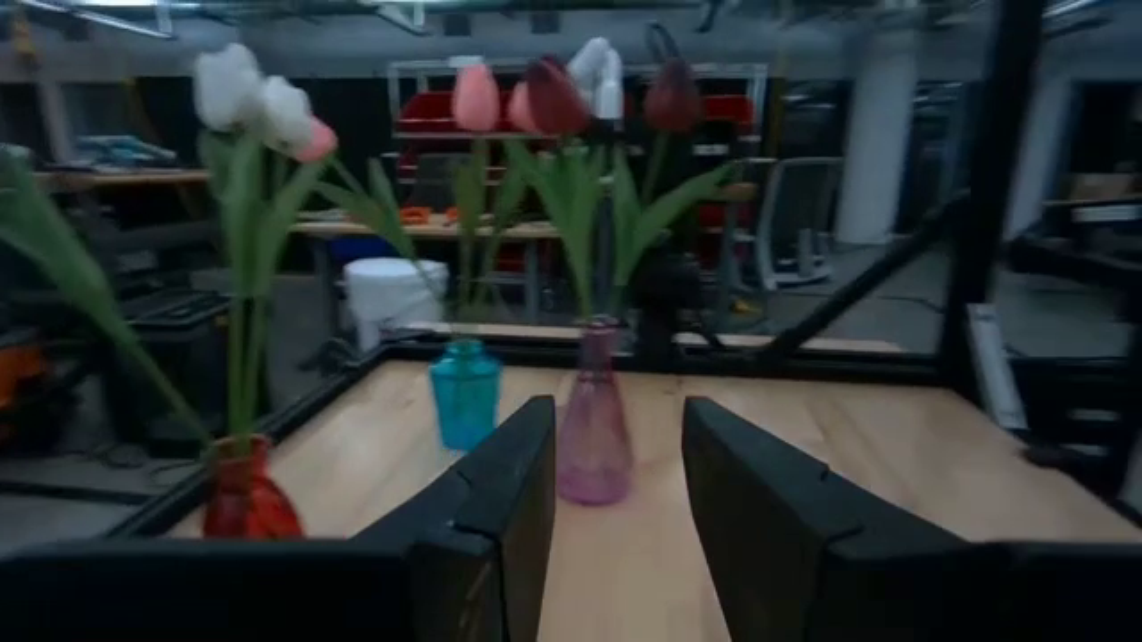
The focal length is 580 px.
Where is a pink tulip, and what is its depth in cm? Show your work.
Position in the image: (477, 90)
Edge pixels: (475, 65), (475, 131)
Size in pixels = 131 − 65 = 66 px
Real size ≈ 5.0 cm
Depth = focal length × real size ÷ size in pixels = 580 × 5.0 ÷ 66 = 43.9 cm
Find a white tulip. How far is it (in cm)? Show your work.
Position in the image: (288, 115)
Edge pixels: (282, 79), (291, 153)
Size in pixels = √((291 − 282)² + (153 − 79)²) = 75 px
Real size ≈ 4.6 cm
Depth = focal length × real size ÷ size in pixels = 580 × 4.6 ÷ 75 = 35.6 cm
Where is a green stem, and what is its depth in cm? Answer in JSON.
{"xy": [661, 136], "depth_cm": 51.4}
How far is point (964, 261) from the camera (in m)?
0.67
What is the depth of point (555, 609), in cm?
36.1
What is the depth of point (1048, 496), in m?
0.48
